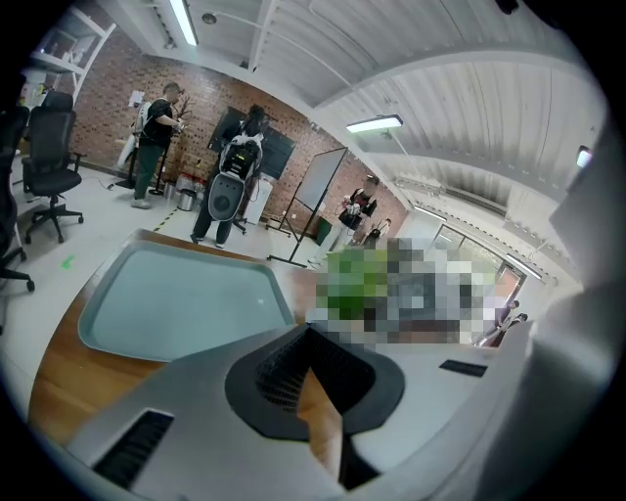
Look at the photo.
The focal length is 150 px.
(1) From where this photo was taken, how far away is the surface at (346, 160) (m)?
Solution: 3.42 meters
(2) Is the surface at (289, 114) less than 1.5 meters out from the lens?
Solution: No
(3) How far does the surface at (323, 161) lie from the point of view of this shot (m)?
Solution: 2.09 meters
(4) Which one is less deep in the scene, the surface at (400, 235) or the surface at (252, 237)?
Solution: The surface at (252, 237)
(5) How far is the surface at (344, 191) from me, looking through this camera (m)?
Solution: 3.82 meters
(6) From this vantage point, how far off is the surface at (432, 234) (m)?
Solution: 4.69 meters
